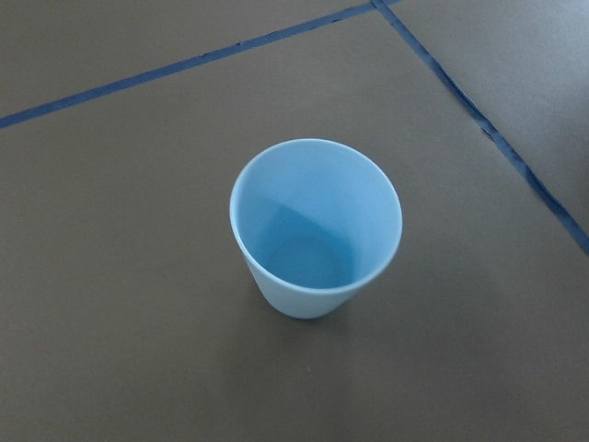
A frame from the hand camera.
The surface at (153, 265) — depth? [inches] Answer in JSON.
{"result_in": 10.4}
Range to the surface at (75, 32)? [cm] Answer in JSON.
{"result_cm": 34.2}
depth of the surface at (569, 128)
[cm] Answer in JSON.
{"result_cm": 34.5}
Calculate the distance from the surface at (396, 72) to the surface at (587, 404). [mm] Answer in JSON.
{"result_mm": 270}
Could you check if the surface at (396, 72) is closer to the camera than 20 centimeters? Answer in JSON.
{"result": false}
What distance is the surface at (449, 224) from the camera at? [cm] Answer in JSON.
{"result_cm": 29.6}
